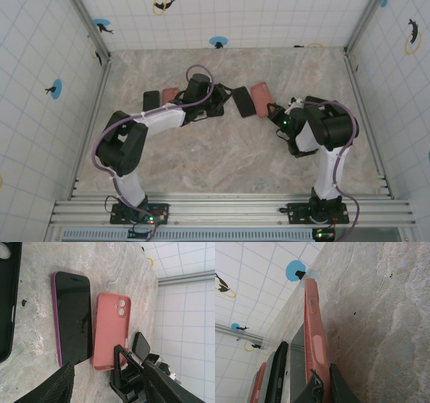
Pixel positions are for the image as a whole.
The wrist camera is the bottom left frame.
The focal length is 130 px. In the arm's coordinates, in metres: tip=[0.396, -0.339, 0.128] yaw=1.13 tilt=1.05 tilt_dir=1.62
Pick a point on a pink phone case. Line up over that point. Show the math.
Pink phone case: pixel (111, 329)
Where the gripper would land: (27, 347)
Offset right in the image ≈ 0.142 m
Offset up in the image ≈ 0.011 m
Image right, in the arm's axes = (cos(yaw), sin(yaw)) = (cos(1.13), sin(1.13)) = (0.427, 0.904)
Image up, in the arm's axes = (-sin(yaw), cos(yaw)) = (-0.904, 0.427)
Move = offset right × image right + offset up × image up = 0.142 × (0.427, 0.904) + 0.011 × (-0.904, 0.427) = (0.051, 0.133) m
Goal = tip + move = (0.396, -0.339) + (0.051, 0.133) = (0.447, -0.206) m
Distance to move = √(0.051² + 0.133²) = 0.142 m
Lined up before moving (within 0.02 m)? 0.142 ≥ 0.02, so no
